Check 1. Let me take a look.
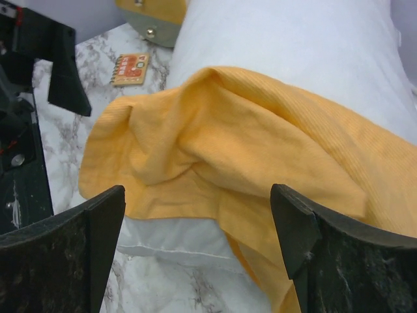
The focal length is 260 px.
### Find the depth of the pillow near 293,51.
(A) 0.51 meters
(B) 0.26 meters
B

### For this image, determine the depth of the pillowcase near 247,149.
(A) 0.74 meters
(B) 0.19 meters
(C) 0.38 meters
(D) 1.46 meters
B

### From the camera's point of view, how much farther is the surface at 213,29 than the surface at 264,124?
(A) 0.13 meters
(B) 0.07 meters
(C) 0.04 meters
A

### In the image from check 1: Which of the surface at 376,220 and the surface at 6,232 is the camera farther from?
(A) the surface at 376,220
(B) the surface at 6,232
B

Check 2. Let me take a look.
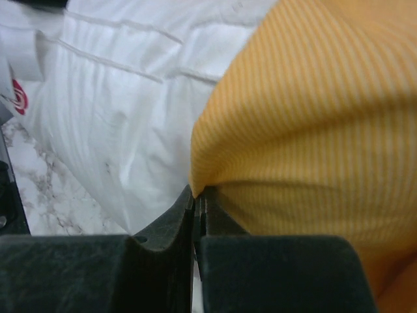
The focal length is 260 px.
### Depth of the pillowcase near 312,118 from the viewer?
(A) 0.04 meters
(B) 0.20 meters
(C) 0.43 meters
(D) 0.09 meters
D

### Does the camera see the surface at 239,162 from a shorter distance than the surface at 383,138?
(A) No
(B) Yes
A

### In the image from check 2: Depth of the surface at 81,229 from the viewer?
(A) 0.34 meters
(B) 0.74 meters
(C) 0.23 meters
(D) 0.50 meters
D

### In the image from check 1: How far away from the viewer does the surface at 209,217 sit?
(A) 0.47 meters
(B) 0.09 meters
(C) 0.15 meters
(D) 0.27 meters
D

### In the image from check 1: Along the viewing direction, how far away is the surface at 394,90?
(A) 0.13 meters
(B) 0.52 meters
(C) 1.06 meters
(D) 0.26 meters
D

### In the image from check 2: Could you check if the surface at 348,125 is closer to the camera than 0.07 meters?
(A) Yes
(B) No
B

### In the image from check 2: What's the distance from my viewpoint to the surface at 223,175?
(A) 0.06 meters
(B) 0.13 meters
B

